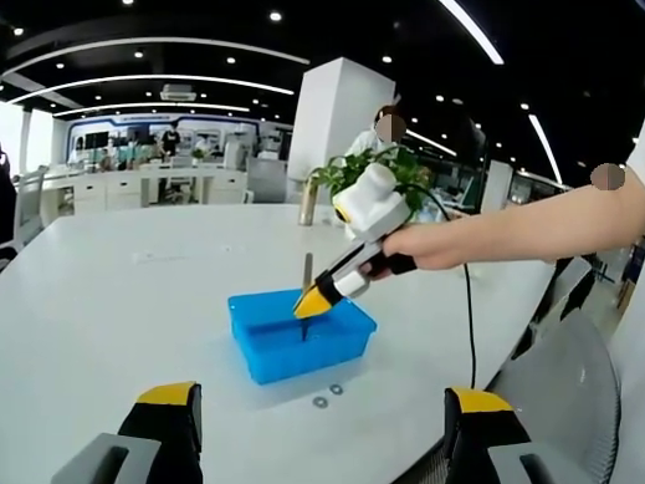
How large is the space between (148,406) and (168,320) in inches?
12.51

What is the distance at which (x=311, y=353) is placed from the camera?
277 mm

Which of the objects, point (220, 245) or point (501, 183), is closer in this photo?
point (220, 245)

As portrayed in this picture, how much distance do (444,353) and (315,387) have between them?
0.216 m

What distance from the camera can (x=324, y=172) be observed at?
85.0cm

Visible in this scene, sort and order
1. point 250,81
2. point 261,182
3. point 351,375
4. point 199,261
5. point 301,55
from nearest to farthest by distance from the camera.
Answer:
point 351,375 < point 199,261 < point 261,182 < point 301,55 < point 250,81

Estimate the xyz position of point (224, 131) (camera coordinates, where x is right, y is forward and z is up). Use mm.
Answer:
(-1981, 4736, 2268)

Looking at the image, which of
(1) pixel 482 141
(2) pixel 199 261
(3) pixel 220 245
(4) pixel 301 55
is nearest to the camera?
(2) pixel 199 261

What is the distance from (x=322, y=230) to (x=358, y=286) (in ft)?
2.124

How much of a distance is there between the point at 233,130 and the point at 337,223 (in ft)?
15.649

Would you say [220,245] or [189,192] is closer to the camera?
[220,245]

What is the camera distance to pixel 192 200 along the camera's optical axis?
3890 millimetres

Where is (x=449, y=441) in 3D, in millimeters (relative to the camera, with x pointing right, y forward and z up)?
(48, 70, -74)

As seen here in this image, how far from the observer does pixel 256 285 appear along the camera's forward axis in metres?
0.482

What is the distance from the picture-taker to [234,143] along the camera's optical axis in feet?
9.971

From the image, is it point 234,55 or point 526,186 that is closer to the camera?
point 234,55

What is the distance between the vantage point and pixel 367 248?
11.71 inches

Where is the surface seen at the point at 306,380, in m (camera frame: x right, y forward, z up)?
(-0.020, 0.279, -0.162)

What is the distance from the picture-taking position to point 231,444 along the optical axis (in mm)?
177

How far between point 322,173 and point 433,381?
71.3cm

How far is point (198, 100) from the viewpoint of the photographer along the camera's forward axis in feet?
14.161

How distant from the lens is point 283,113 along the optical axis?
16.043 ft

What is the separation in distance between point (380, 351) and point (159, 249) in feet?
1.815
